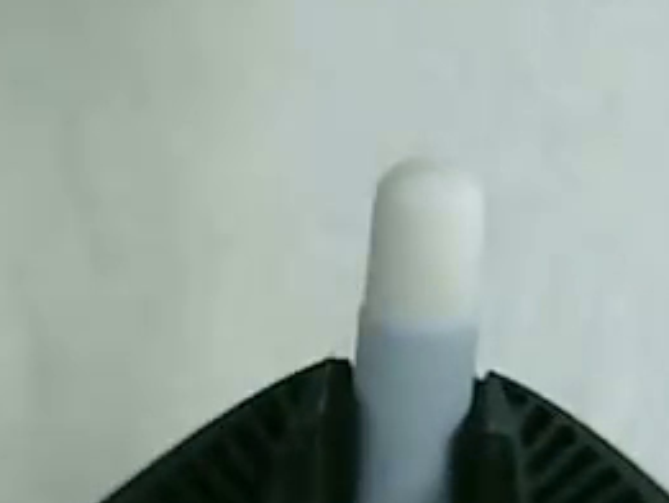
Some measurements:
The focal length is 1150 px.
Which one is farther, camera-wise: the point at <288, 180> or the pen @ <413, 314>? the point at <288, 180>
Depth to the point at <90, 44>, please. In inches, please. 8.7 in
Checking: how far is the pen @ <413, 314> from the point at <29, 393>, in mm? 123 mm
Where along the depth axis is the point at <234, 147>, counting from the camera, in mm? 222 mm
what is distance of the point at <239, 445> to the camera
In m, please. 0.120 m
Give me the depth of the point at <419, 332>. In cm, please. 12.8 cm
